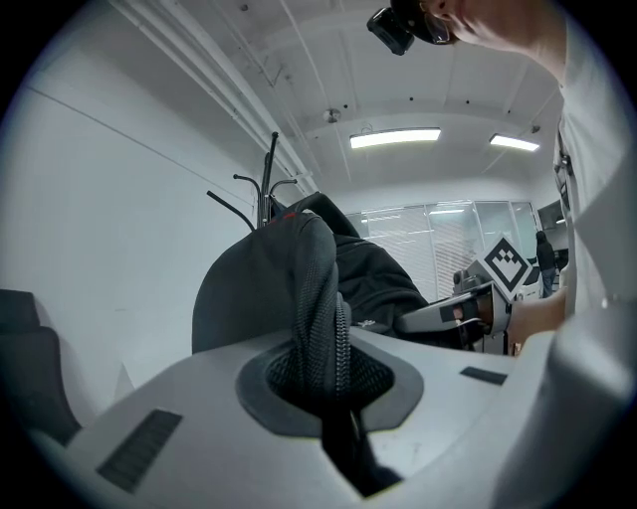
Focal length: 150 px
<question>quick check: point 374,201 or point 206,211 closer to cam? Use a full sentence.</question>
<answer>Depth-wise, of point 374,201 and point 206,211, the nearer is point 206,211.</answer>
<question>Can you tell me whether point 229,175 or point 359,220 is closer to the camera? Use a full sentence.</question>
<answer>Of point 229,175 and point 359,220, the camera is closer to point 229,175.</answer>
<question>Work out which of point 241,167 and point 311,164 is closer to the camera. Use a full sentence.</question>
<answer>Comparing how far point 241,167 and point 311,164 are from the camera, the nearer is point 241,167.</answer>
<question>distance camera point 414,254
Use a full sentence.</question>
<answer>Measured from the camera, point 414,254 is 2.40 meters away.</answer>
